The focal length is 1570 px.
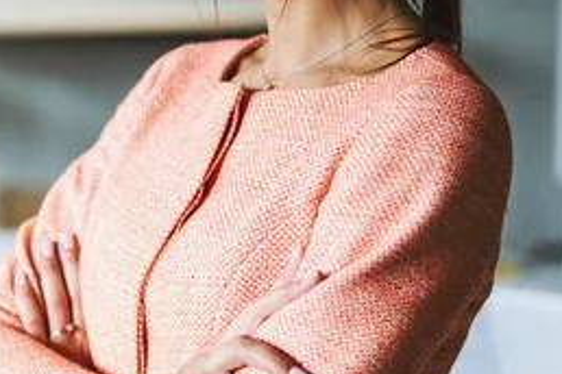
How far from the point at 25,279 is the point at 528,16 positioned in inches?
169

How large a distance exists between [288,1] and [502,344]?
0.88m

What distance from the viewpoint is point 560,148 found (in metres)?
4.26

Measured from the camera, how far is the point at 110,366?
102cm

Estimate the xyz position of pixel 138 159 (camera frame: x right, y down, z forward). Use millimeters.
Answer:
(-96, -18, 1057)

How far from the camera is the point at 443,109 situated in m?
0.91

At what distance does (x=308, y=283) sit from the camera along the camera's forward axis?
2.92 ft

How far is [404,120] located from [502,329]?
0.93 metres

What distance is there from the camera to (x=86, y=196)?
45.5 inches

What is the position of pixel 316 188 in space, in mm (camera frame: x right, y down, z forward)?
(21, 1, 934)

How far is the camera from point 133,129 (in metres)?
1.10

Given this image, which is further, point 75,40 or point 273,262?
point 75,40

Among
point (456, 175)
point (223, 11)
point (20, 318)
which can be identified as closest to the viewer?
point (456, 175)

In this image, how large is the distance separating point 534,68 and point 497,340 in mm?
3522

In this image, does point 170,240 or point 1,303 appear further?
point 1,303

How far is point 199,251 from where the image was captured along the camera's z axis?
96cm

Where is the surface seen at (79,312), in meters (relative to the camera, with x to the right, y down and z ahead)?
(-0.14, 0.09, 1.10)

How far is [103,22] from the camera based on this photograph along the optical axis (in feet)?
13.6

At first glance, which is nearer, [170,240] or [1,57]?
[170,240]

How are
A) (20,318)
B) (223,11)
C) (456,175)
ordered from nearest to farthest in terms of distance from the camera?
(456,175)
(20,318)
(223,11)

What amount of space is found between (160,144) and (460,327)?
0.78 ft

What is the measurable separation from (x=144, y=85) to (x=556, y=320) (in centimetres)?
76

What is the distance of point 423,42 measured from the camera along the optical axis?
3.24 feet
